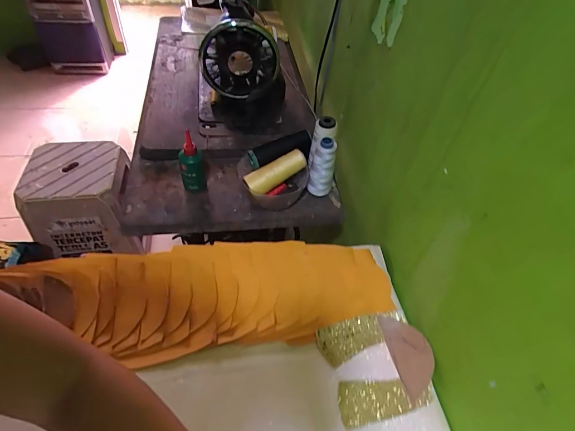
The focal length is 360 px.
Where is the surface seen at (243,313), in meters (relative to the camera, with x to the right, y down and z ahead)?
(-0.061, 0.135, 0.490)

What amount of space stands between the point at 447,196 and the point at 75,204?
3.527ft

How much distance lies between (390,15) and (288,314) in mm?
465

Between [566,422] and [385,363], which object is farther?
[385,363]

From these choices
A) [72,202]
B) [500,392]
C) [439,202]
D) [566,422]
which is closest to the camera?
[566,422]

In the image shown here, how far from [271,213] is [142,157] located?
295 mm

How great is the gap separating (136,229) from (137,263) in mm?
106

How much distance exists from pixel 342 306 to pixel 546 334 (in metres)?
0.261

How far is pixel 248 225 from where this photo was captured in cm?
62.9

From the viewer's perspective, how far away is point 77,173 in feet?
3.775

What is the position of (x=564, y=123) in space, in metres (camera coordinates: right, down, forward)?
(0.209, -0.070, 0.270)

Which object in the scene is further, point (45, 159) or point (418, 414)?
point (45, 159)

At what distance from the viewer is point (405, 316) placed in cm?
51.5

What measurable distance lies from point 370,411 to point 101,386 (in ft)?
1.025

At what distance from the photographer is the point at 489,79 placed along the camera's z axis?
0.351 meters

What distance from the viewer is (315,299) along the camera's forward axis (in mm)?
512

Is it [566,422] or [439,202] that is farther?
[439,202]

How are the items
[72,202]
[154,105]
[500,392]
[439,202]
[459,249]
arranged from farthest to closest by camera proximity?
[72,202] → [154,105] → [439,202] → [459,249] → [500,392]

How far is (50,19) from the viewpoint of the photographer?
2052 millimetres

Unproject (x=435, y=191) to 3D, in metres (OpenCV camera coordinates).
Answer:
(0.185, -0.030, 0.446)

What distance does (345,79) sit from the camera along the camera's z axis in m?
0.754

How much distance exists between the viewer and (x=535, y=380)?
0.997ft

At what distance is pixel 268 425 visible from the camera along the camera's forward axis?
1.373ft
